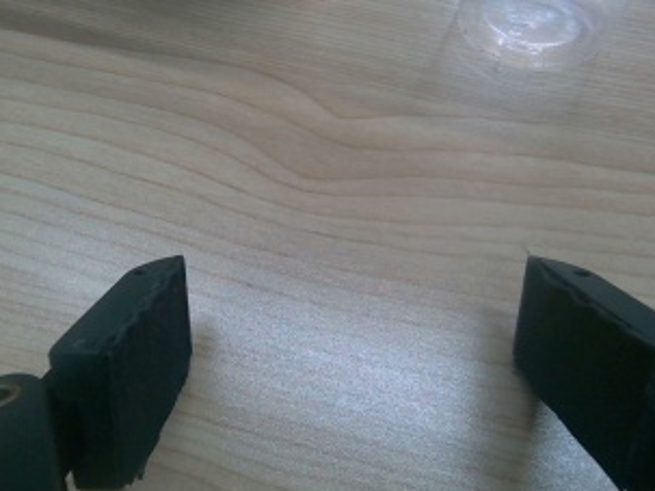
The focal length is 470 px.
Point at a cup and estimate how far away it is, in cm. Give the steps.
Position in the image: (541, 35)
Opposite edges: (465, 34), (602, 34)
Apparent span = 602 - 465 = 137 px
Real span ≈ 4.6 cm
Depth = focal length * real span / apparent span = 470 * 4.6 / 137 = 15.8 cm
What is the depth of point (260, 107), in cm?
14.2
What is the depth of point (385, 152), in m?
0.133
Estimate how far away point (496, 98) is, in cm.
14.3
